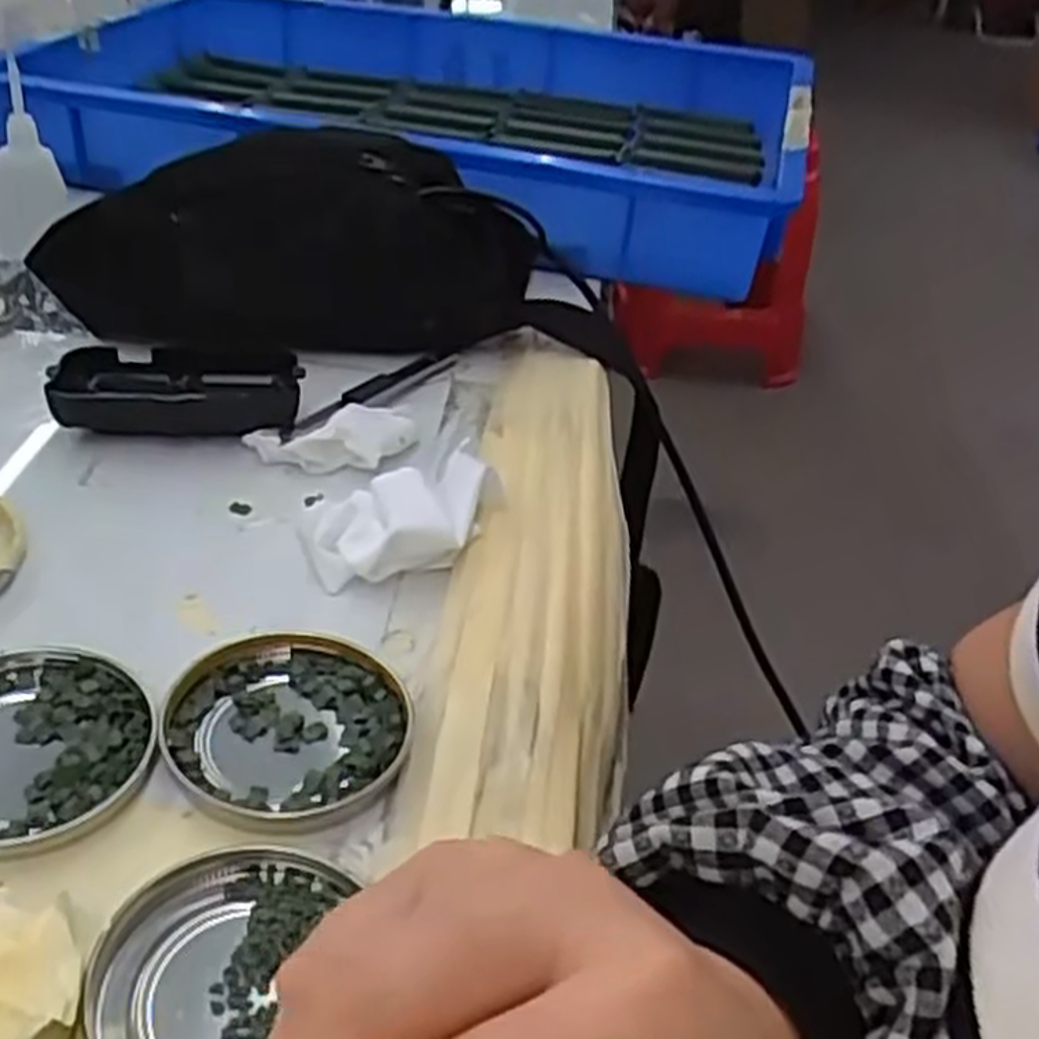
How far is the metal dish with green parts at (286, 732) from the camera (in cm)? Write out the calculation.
Edges: (159, 732), (411, 732)
Physical size ≈ 8.1 cm
Size in the image = 411 - 159 = 252 px
Focal length ≈ 1080 px
Depth = focal length * physical size / size in the image = 1080 * 8.1 / 252 = 34.7 cm
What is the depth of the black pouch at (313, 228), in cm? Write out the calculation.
Edges: (41, 237), (539, 253)
Physical size ≈ 26.6 cm
Size in the image = sqrt((539 - 41)^2 + (253 - 237)^2) = 498 px
Depth = focal length * physical size / size in the image = 1080 * 26.6 / 498 = 57.7 cm
